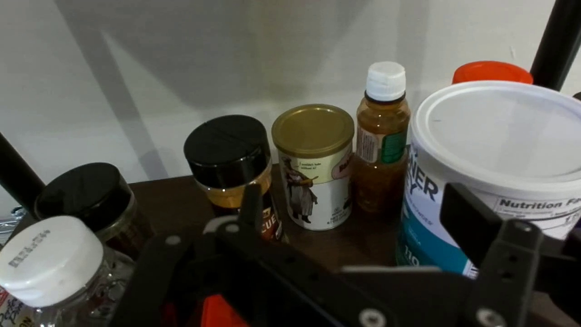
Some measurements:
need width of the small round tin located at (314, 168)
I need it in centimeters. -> My estimate is 6.2 centimeters.
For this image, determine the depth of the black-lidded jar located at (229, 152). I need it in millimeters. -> Depth: 209 millimeters.
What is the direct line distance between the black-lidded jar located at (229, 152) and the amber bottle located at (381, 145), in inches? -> My estimate is 5.2 inches.
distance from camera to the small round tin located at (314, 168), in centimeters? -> It's 26.9 centimeters away.
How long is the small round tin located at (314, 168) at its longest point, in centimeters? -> Approximately 12.0 centimeters.
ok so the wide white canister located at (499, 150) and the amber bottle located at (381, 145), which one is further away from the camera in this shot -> The amber bottle is the more distant one.
